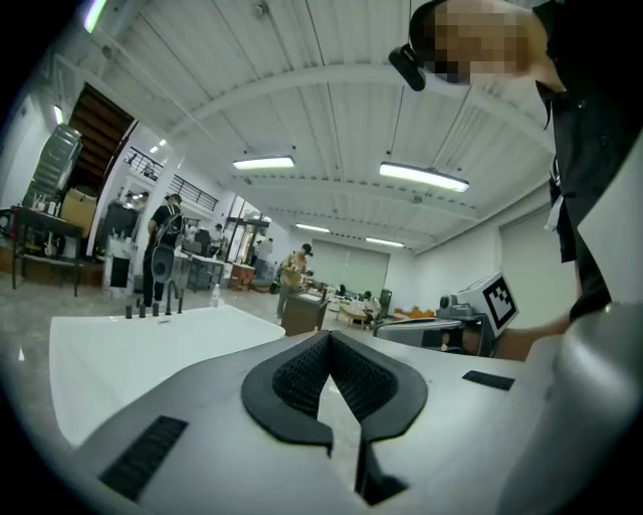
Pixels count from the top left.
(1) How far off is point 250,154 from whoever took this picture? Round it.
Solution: 2.33 metres, roughly.
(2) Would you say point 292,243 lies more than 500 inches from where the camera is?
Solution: No
